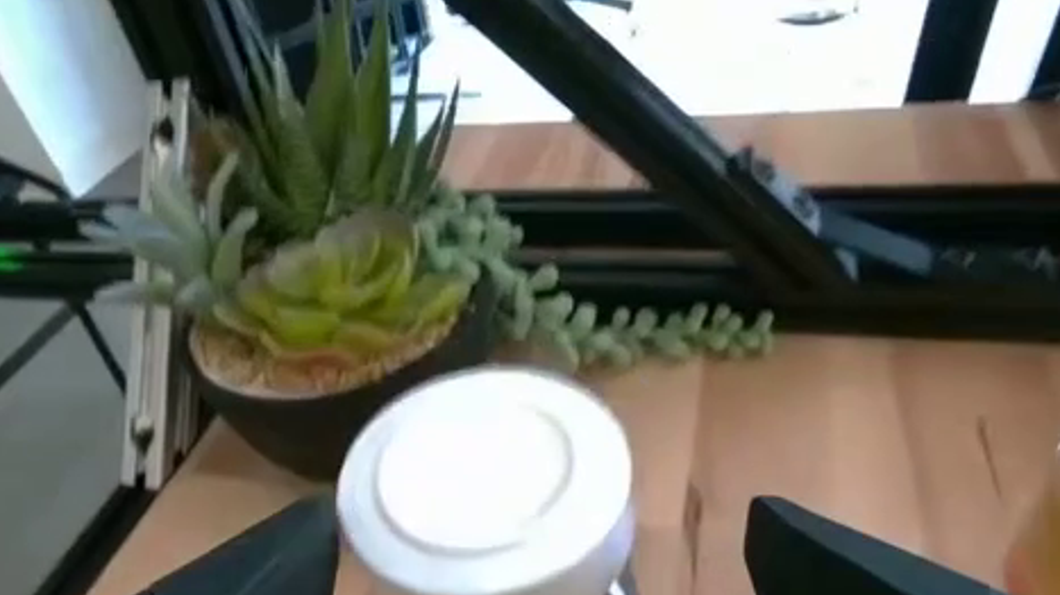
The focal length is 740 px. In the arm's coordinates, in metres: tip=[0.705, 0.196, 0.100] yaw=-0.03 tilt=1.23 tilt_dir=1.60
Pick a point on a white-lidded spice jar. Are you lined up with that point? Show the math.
White-lidded spice jar: pixel (493, 555)
Going straight down, the gripper lands at: (546, 526)
Offset right in the image ≈ -0.008 m
Offset up in the image ≈ -0.008 m
Image right, in the arm's axes = (cos(yaw), sin(yaw)) = (cos(-0.03), sin(-0.03)) = (1.000, -0.030)
Image up, in the arm's axes = (-sin(yaw), cos(yaw)) = (0.030, 1.000)
Move = offset right * image right + offset up * image up = -0.008 * (1.000, -0.030) + (-0.008) * (0.030, 1.000) = (-0.008, -0.008) m
Goal = tip + move = (0.705, 0.196) + (-0.008, -0.008) = (0.697, 0.188) m
Length of the move = sqrt((-0.008)^2 + (-0.008)^2) = 0.011 m
Lined up (within 0.02 m)? 0.011 < 0.02, so yes
